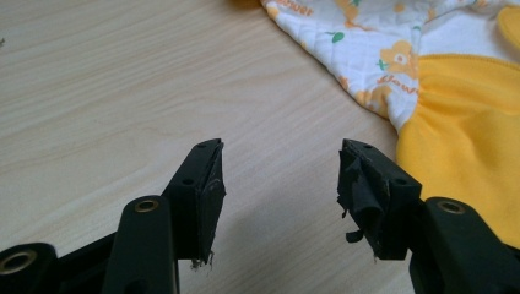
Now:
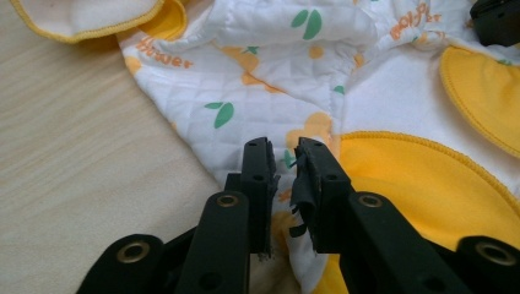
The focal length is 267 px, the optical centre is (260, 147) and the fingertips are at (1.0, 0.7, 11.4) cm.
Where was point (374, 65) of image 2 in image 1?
[442, 20]
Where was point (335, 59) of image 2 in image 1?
[413, 12]
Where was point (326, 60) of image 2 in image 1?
[406, 13]
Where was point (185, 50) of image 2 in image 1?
[310, 2]
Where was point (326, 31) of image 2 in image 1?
out of view
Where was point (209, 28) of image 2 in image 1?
out of view
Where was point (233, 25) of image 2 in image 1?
out of view
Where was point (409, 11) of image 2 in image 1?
out of view
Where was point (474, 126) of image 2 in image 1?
out of view
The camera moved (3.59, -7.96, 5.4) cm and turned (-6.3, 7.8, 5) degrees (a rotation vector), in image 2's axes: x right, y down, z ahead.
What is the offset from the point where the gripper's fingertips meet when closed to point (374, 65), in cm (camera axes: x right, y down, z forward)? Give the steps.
Match in image 1: (442, 20)
Lens distortion: small
Corrected for the turn = (442, 20) rotated by (6.3, -7.8, -5) degrees = (390, -20)
Disparity in y = -20 - 65 = -85 px
Pixels from centre = -20 - 147 = -167 px
Depth = (focal length * move down - pixels from centre * move ahead) / disparity = (267 * (-7.96) - (-167) * 5.4) / (-85) = (-2125.32 - (-901.8)) / (-85) = -1223.52 / (-85) = 14.4 cm
Right of the camera = (x - centre x) * depth / focal length = (374 - 260) * 14.4 / 267 = 6.1 cm
Down from the camera = (y - centre y) * depth / focal length = (65 - 147) * 14.4 / 267 = -4.4 cm
From the fingertips = (right, down, depth) - fingertips = (6.1, -4.4, 14.4) - (1.0, 0.7, 11.4) = (5.1, -5.1, 3.0) cm
Is that point where the fingertips would close? no
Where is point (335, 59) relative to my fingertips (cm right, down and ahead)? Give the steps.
Match in image 1: (413, 12)
Lens distortion: small
Corrected for the turn = (413, 12) rotated by (6.3, -7.8, -5) degrees = (363, -28)
Disparity in y = -28 - 59 = -87 px
Pixels from centre = -28 - 147 = -175 px
Depth = (focal length * move down - pixels from centre * move ahead) / disparity = (267 * (-7.96) - (-175) * 5.4) / (-87) = (-2125.32 - (-945)) / (-87) = -1180.32 / (-87) = 13.6 cm
Right of the camera = (x - centre x) * depth / focal length = (335 - 260) * 13.6 / 267 = 3.8 cm
Down from the camera = (y - centre y) * depth / focal length = (59 - 147) * 13.6 / 267 = -4.5 cm
From the fingertips = (right, down, depth) - fingertips = (3.8, -4.5, 13.6) - (1.0, 0.7, 11.4) = (2.8, -5.2, 2.2) cm
Is that point where the fingertips would close? no
